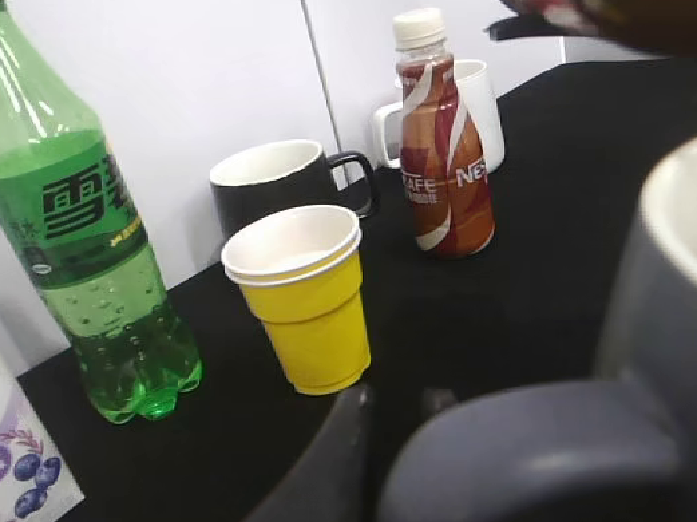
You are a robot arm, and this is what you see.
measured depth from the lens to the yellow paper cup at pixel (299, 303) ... 31 cm
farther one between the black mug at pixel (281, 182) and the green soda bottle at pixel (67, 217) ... the black mug
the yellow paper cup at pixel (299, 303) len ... 10 cm
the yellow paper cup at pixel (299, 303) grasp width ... 6 cm
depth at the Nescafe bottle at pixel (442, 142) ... 42 cm
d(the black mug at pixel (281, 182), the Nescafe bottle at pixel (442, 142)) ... 11 cm
